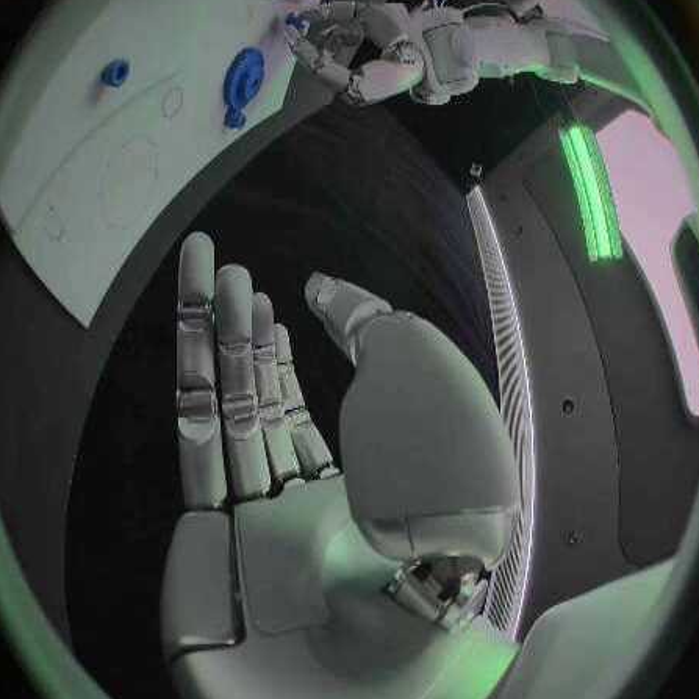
From where the picture was taken, the point at <186, 219> is about 8 inches away.
The estimated depth of the point at <515, 210> from the camera is 72 inches.
Judging by eye, the point at <527, 319> is 60 inches from the camera.
Looking at the point at <215, 183> and the point at <246, 154>, what sits nearer the lens is the point at <215, 183>.
The camera sees the point at <491, 225> at a depth of 83 inches.
Straight-line distance, the point at <527, 319> to the point at <186, 219>: 90 inches.
Along the camera's viewing axis, the point at <186, 215> is 8 inches out.
The Euclidean distance from the point at <246, 154> to the point at <186, 215> measures 6 inches.
